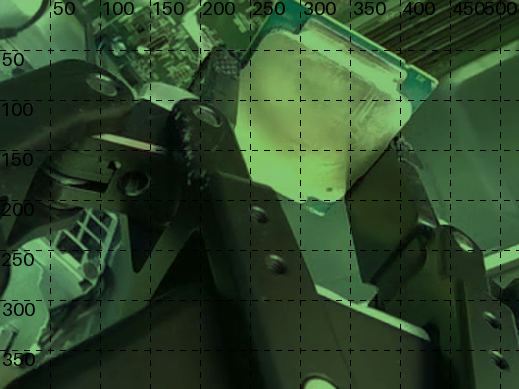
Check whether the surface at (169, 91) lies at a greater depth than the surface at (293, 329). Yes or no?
Yes
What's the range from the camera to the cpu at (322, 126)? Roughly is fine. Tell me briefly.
Its depth is about 143mm.
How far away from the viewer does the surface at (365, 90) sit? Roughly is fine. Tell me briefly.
Somewhere near 136mm.
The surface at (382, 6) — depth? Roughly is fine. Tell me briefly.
It's 303mm away.
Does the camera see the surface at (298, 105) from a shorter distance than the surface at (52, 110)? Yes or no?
No
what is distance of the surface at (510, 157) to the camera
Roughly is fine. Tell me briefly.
259mm or so.
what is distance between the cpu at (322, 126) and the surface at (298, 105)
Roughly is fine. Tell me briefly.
I get 8mm.
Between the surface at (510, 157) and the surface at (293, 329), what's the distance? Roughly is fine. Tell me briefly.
Roughly 222mm.
